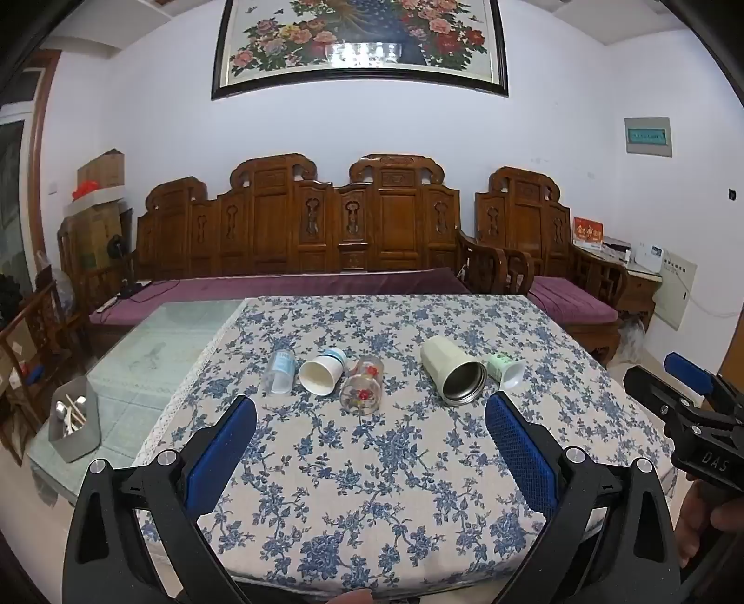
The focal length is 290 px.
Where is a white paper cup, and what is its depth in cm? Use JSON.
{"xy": [321, 372], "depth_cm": 49.1}
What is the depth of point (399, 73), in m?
1.19
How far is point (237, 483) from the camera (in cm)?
31.9
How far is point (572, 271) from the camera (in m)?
1.48
